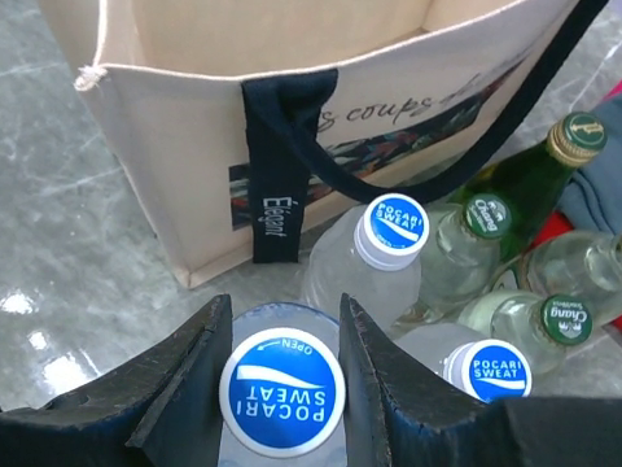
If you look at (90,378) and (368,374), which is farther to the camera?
(90,378)

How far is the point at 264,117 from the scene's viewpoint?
19.9 centimetres

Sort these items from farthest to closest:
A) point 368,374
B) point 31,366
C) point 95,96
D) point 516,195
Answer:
point 31,366
point 516,195
point 95,96
point 368,374

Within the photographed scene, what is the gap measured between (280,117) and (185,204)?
0.417 ft

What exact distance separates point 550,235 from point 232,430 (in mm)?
384

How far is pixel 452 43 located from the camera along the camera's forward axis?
0.223 metres

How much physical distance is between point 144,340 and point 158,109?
0.795 feet

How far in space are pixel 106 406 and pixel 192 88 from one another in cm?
15.1

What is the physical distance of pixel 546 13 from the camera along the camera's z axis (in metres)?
0.244

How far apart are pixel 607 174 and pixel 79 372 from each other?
1.493 feet

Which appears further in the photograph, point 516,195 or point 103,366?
point 103,366

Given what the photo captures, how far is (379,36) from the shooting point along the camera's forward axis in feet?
1.628

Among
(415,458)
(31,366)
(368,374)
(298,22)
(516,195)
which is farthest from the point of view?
(298,22)

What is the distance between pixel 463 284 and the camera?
315 mm

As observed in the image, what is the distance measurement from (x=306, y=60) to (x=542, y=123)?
9.44 inches

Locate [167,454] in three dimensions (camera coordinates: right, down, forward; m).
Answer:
(-0.023, 0.035, 0.079)

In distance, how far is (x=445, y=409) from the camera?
0.232 feet

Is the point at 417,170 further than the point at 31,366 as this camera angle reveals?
Yes

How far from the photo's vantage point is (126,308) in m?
0.406

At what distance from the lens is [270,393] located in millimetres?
110

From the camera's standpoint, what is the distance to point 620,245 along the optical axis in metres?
0.283

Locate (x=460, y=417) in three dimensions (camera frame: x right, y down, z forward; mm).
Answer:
(20, 24, 66)

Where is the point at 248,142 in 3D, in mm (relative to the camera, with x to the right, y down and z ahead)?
(-29, -42, 238)
